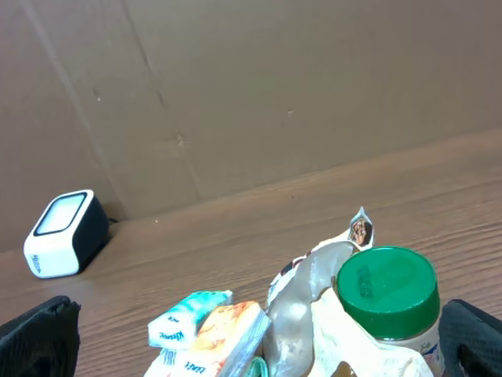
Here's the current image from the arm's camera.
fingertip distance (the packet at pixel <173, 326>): 246 mm
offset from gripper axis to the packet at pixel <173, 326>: 82 mm to the left, 169 mm down
